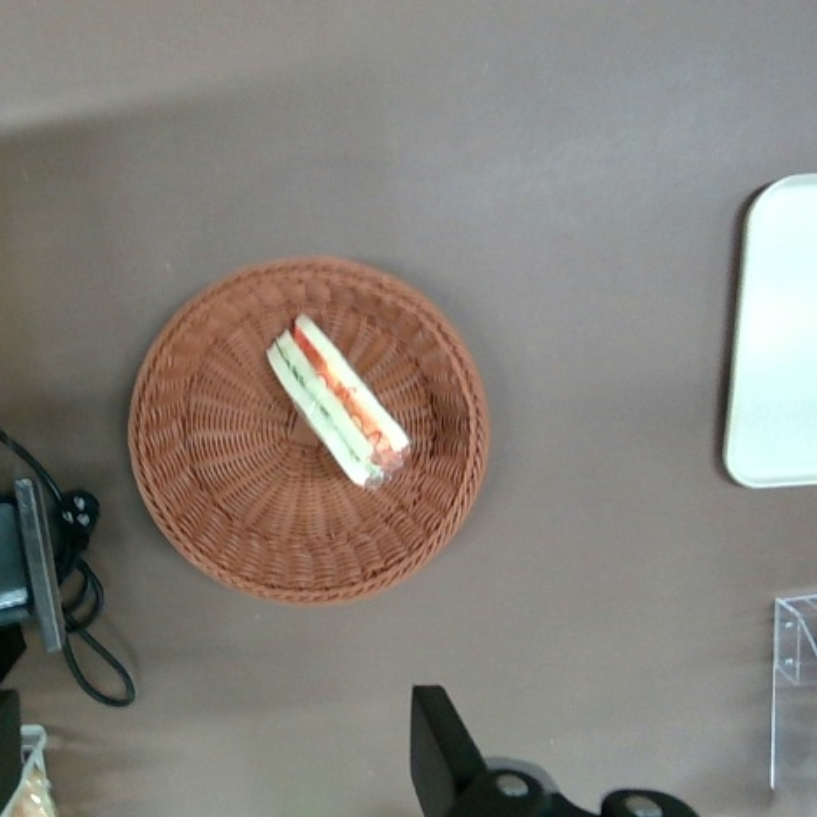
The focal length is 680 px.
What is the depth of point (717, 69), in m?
0.531
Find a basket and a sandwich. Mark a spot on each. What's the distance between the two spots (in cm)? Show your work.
Basket: pixel (213, 474), depth ≈ 60.3 cm
Sandwich: pixel (337, 400), depth ≈ 50.5 cm
Offset in the image plane ≈ 12.3 cm
Depth offset = 60.3 - 50.5 = 9.8 cm
Total distance = √(offset in the image plane² + depth offset²) = √(12.3² + 9.8²) = 15.7 cm
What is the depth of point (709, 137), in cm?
54.3
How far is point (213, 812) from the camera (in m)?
0.713
